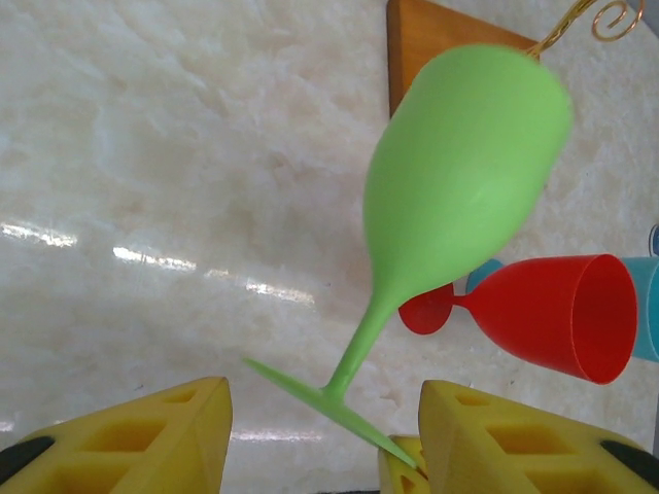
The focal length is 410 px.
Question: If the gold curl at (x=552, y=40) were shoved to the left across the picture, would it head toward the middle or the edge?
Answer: the middle

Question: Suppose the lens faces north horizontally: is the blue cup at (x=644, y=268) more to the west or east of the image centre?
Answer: east

